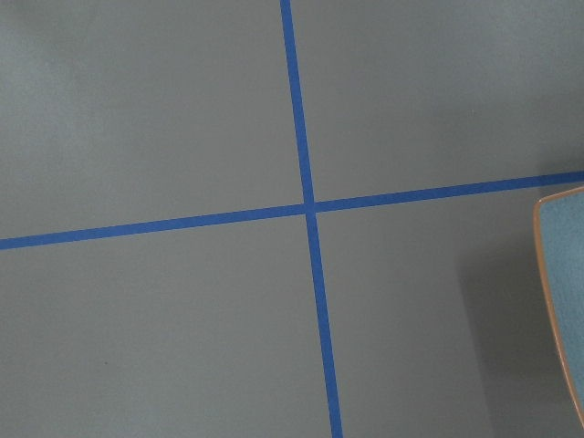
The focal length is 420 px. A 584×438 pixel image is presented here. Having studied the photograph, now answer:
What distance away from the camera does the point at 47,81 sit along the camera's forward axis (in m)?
0.427

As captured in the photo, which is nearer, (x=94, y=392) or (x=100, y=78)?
(x=94, y=392)

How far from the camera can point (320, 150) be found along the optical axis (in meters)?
0.413

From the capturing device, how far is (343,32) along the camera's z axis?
422 millimetres

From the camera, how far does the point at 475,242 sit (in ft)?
1.314

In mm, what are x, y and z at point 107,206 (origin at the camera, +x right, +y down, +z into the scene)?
(-181, -14, 414)

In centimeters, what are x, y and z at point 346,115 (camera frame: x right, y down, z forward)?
(5.3, -10.3, 41.5)

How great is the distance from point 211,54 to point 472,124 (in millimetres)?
266

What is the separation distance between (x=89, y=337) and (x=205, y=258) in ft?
0.437

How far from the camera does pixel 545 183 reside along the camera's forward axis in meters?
0.403

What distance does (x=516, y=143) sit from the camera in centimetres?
40.8

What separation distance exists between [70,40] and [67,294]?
0.256 metres

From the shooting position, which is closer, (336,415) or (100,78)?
(336,415)

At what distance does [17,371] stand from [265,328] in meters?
0.242

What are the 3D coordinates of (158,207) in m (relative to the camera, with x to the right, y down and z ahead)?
(-0.130, -0.013, 0.413)

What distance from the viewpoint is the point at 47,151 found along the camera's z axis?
1.380 feet

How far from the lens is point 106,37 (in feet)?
1.407

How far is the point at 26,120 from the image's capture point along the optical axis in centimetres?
42.4

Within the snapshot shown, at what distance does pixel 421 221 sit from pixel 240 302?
0.619 feet

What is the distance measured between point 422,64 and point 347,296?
23.9 cm
